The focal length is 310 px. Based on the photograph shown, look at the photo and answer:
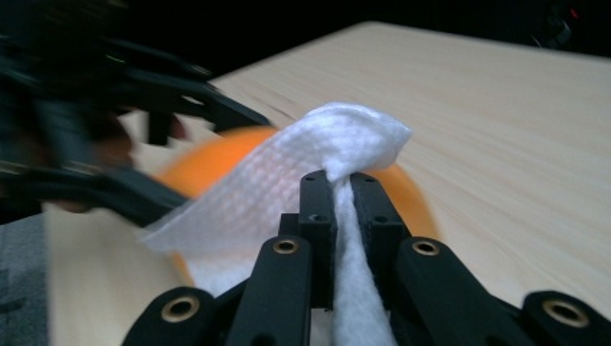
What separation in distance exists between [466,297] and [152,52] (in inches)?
7.79

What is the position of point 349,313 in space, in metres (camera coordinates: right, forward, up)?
(0.010, 0.067, -0.030)

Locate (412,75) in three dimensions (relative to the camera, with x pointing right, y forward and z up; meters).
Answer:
(0.144, 0.419, 0.130)

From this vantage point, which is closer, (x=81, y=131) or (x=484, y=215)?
(x=81, y=131)

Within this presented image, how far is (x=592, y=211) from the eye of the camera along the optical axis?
214 millimetres

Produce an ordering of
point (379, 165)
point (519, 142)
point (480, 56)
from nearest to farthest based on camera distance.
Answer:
1. point (379, 165)
2. point (519, 142)
3. point (480, 56)

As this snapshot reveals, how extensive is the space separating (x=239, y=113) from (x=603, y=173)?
27.5 centimetres

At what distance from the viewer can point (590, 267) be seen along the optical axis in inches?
7.25

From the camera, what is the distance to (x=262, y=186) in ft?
0.384

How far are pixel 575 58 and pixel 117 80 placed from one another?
0.507 metres

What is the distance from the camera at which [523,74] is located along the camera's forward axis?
1.246 feet

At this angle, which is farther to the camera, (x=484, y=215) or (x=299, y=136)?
(x=484, y=215)

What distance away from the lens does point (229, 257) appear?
12.1 centimetres

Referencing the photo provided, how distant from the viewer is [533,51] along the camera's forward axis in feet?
1.399

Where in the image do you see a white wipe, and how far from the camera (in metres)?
[277, 172], 0.118 metres

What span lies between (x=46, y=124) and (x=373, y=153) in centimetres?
13.7

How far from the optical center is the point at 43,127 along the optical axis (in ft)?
0.435

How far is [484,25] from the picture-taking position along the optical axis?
1436 mm
